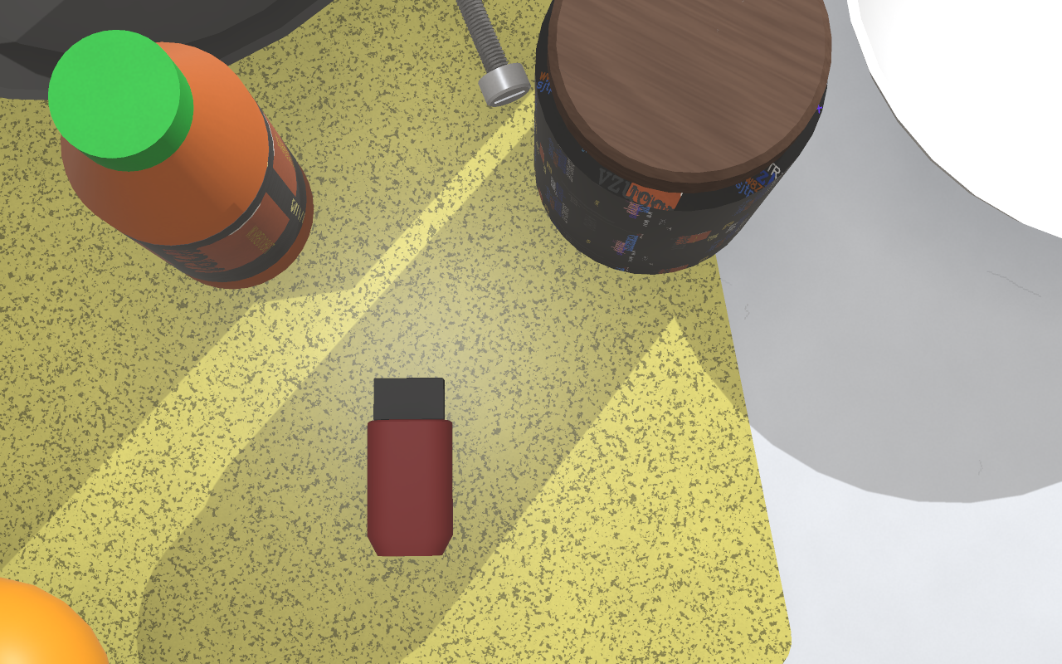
Looking through the camera, the plug at 409,468 is about 16.6 inches away.
With the jar at 671,120 set to zero depth, the bolt at 499,72 sits at 4.4 inches.
The photo places the spot at 168,65 at a depth of 12.5 inches.
Straight-line distance, the spot at 674,136 to the bolt at 499,72: 5.0 inches.
The spot at 646,576 has a depth from the camera of 17.0 inches.
